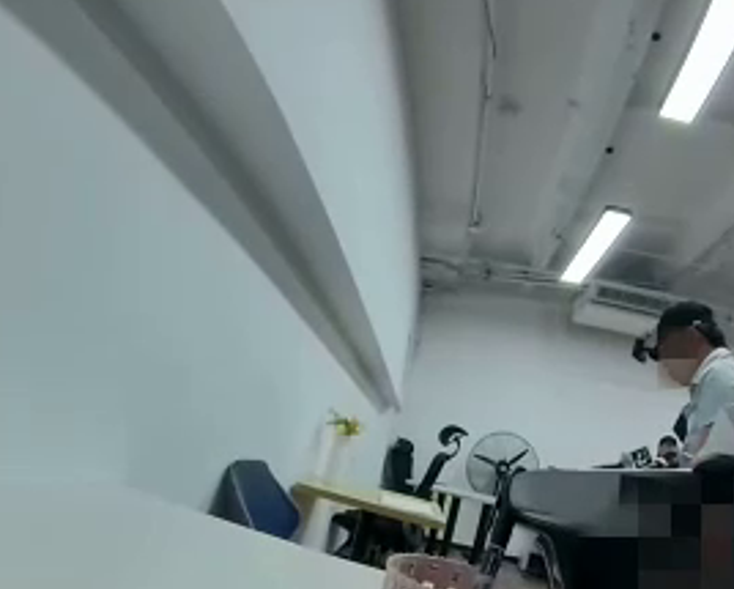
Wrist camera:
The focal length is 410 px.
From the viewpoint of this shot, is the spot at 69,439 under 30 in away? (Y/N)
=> Y.
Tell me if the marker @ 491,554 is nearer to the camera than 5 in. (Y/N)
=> N.
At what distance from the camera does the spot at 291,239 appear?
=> 51.4 in.
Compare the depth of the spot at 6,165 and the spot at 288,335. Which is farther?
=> The spot at 288,335.
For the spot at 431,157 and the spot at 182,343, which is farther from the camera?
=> The spot at 431,157.
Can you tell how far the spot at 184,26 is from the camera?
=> 23.6 in.
